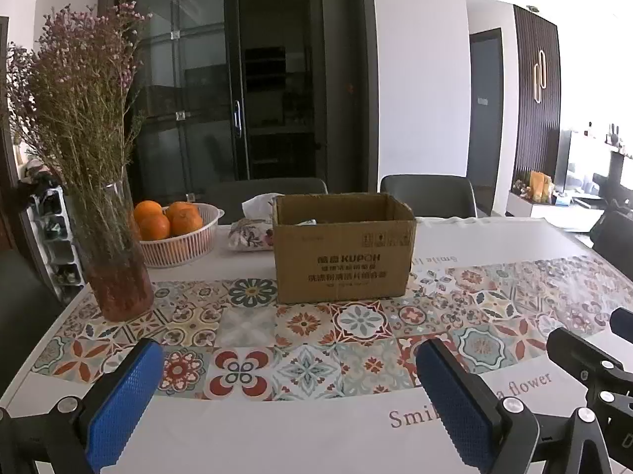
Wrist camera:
the open brown cardboard box width estimate (centimeters): 23.0
the floral soft pouch near (250, 235) distance from the open brown cardboard box near (343, 255) (centimeters): 28.0
farther of the open brown cardboard box and the floral soft pouch: floral soft pouch
